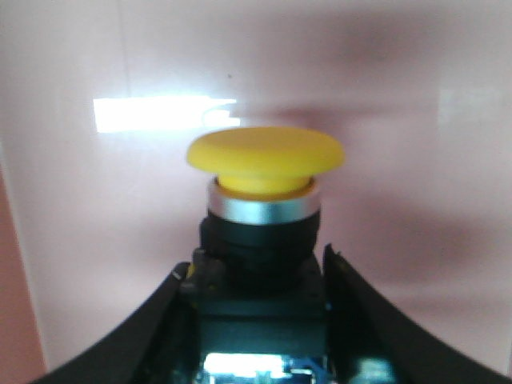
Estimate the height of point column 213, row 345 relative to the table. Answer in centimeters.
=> Approximately 7.8cm.
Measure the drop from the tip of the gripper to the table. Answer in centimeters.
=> Approximately 5.2cm.
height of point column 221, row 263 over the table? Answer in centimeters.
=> Approximately 6.7cm.
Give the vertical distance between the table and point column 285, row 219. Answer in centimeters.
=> Approximately 7.4cm.
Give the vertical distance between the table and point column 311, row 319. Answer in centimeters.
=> Approximately 7.7cm.
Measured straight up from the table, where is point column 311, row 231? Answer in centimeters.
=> Approximately 6.9cm.
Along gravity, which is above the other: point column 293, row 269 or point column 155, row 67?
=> Point column 293, row 269.
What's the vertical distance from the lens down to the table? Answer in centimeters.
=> Approximately 15.7cm.
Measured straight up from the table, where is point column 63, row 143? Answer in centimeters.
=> Approximately 0.0cm.
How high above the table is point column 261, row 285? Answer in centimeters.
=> Approximately 7.4cm.
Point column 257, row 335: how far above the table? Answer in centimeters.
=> Approximately 7.8cm.
